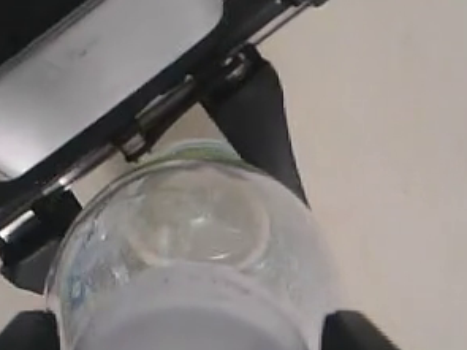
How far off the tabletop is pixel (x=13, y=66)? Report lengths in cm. Approximately 19.7 cm
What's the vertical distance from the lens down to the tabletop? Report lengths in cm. Approximately 34.4 cm
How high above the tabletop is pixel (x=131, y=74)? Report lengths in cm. Approximately 18.6 cm
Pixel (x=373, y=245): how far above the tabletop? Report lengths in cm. Approximately 0.0 cm
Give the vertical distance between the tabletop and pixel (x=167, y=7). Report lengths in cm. Approximately 19.4 cm
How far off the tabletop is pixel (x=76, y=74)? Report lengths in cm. Approximately 19.2 cm
